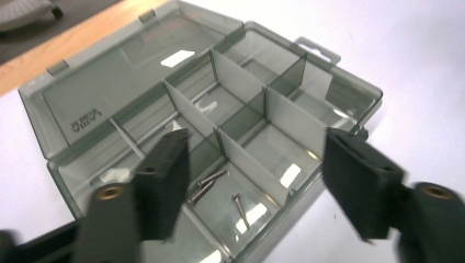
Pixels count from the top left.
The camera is 17.3 centimeters above the table.
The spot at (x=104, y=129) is 3.6 centimeters above the table.
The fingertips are 7.1 centimeters off the table.
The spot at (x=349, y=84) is 3.4 centimeters above the table.
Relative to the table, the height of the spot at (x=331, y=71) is 3.4 centimeters.
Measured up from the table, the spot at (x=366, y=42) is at 0.0 centimeters.
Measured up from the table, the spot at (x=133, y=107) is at 3.7 centimeters.
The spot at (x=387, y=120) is 0.0 centimeters above the table.
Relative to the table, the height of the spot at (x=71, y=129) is 1.7 centimeters.
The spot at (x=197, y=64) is 3.4 centimeters above the table.
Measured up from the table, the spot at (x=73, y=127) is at 1.8 centimeters.
